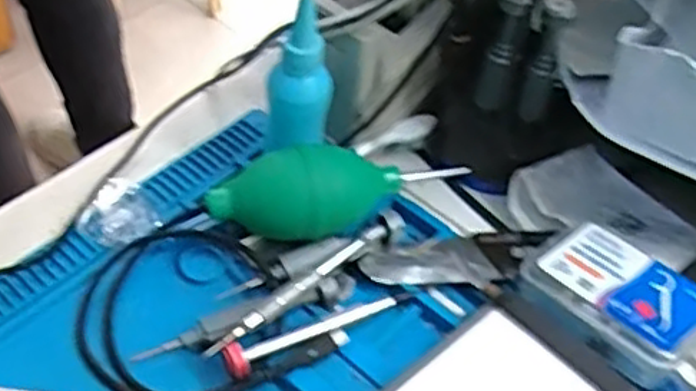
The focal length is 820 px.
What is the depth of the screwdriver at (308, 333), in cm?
40.8
